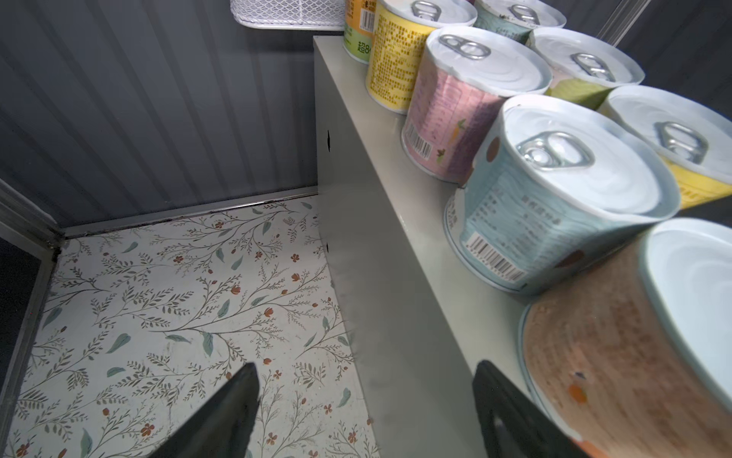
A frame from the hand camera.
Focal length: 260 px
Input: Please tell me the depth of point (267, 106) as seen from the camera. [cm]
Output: 46.8 cm
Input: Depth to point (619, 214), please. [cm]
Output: 8.9 cm
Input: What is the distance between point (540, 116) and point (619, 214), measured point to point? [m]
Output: 0.057 m
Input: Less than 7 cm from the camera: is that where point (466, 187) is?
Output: no
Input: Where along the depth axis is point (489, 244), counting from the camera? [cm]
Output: 12.7 cm
